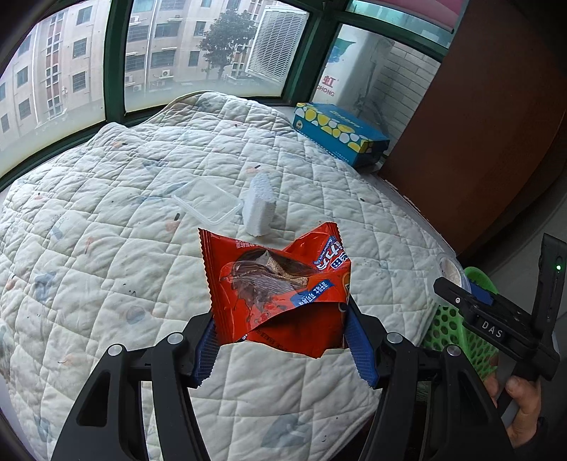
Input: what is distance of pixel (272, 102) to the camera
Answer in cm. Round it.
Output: 68 cm
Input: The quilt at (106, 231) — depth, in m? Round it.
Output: 0.23 m
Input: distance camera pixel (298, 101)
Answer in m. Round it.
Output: 0.72 m
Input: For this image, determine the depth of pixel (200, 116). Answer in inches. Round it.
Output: 18 in
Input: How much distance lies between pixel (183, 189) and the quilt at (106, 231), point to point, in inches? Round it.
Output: 5 in
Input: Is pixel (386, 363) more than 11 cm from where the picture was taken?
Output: no
